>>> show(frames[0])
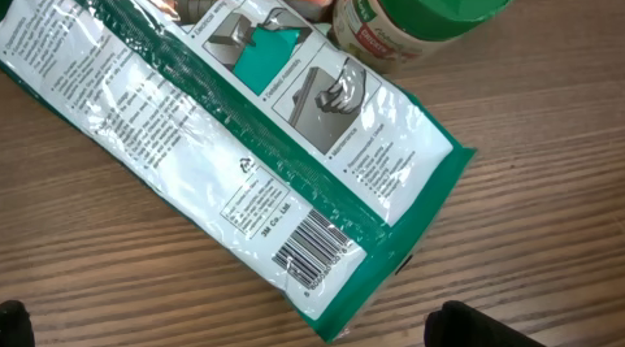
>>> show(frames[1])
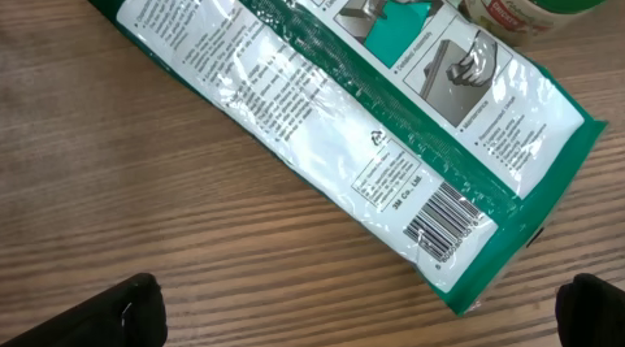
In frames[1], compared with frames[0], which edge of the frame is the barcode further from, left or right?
Left
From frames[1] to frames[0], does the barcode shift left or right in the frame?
Left
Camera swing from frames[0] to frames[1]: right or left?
Left
